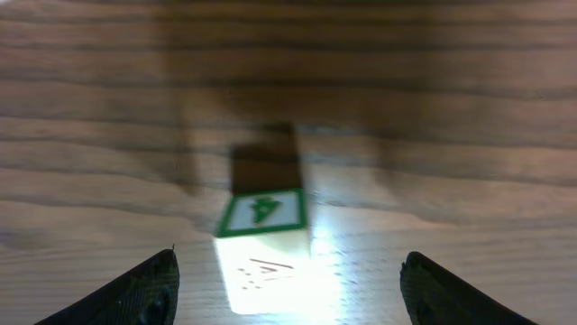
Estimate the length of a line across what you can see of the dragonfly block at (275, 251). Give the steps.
True size ≈ 2.9 cm
Opposite edges: (218, 257), (309, 248)
Apparent size = √((309 - 218)² + (257 - 248)²) = 91 px
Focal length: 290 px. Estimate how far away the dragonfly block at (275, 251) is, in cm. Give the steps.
Distance from the camera = focal length · true size / apparent size = 290 · 2.9 / 91 = 9.2 cm
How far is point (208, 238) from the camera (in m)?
0.125
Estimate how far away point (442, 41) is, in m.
0.100
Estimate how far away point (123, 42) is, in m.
0.099
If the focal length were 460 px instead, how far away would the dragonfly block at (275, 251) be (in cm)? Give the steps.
Distance from the camera = focal length · true size / apparent size = 460 · 2.9 / 91 = 14.7 cm
